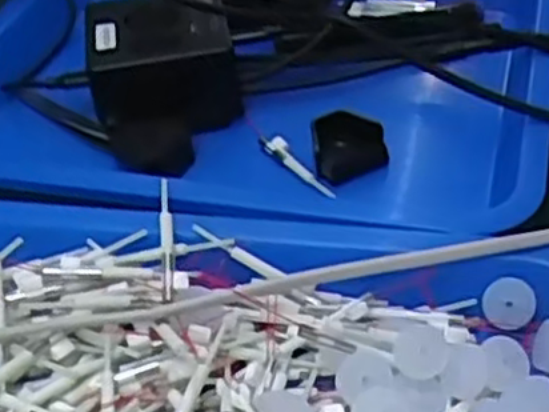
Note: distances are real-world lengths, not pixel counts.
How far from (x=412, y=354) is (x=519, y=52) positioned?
21.8 centimetres

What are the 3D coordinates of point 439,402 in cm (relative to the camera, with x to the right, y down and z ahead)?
(6.2, 7.3, 31.6)

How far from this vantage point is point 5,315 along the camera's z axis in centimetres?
35.1

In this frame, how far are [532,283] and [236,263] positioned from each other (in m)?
0.12

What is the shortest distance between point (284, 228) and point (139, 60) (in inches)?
5.33

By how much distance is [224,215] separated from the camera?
1.242 ft

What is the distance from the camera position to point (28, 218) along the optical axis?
0.39 meters

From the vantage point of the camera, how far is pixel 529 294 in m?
0.34

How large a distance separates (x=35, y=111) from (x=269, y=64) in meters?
0.14

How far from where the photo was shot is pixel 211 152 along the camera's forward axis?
469 mm

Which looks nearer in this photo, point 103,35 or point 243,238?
point 243,238

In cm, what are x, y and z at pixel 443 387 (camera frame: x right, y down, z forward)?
(6.3, 6.8, 31.8)

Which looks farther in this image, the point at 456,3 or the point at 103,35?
the point at 456,3

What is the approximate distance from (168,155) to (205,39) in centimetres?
6.3

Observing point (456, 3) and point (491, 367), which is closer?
point (491, 367)

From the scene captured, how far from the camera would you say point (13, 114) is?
0.49 meters

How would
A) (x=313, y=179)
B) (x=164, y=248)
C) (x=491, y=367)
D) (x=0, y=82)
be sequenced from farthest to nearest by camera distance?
(x=0, y=82), (x=313, y=179), (x=164, y=248), (x=491, y=367)

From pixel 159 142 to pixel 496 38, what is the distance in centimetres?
19.1

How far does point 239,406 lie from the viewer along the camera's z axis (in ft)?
0.97

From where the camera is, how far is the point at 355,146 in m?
0.45

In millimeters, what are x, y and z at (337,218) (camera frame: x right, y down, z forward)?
(28, 5, 373)

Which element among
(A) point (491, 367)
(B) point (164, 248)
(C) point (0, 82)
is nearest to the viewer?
(A) point (491, 367)

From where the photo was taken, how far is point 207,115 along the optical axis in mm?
472
